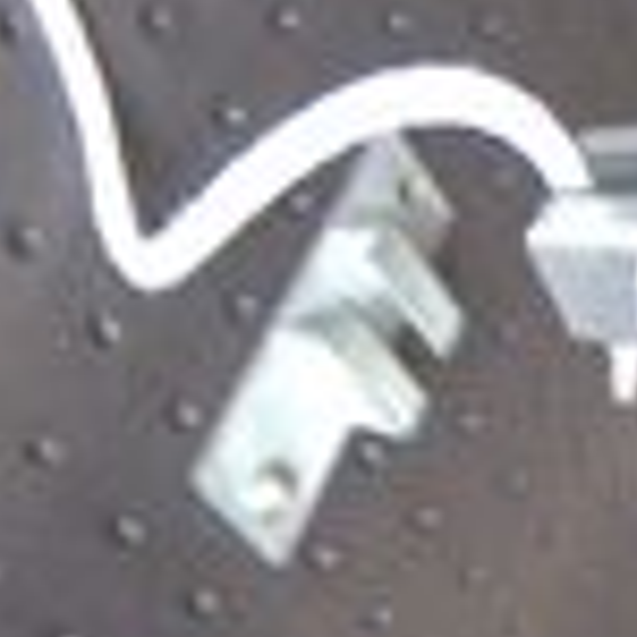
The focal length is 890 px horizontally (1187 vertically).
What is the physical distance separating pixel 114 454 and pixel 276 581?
5.0 cm

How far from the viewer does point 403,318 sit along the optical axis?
0.24 m

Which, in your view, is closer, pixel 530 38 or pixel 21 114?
pixel 21 114

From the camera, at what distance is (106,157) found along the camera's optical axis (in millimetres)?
188

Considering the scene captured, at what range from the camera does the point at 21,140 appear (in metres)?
0.18

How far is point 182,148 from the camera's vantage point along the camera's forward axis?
0.670 feet

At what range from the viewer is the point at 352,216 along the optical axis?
0.23 m

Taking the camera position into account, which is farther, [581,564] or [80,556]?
[581,564]

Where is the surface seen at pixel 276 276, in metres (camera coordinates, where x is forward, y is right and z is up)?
(0.219, -0.010, 0.008)

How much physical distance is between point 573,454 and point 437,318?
93mm

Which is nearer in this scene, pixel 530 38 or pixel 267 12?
pixel 267 12

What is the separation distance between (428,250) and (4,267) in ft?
0.37

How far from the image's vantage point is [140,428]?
0.20 meters

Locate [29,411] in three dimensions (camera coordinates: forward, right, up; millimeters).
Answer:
(187, -63, -16)

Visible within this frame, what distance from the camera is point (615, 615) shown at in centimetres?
29.7

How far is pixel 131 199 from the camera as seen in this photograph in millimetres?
198

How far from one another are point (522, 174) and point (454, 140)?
2.8 cm

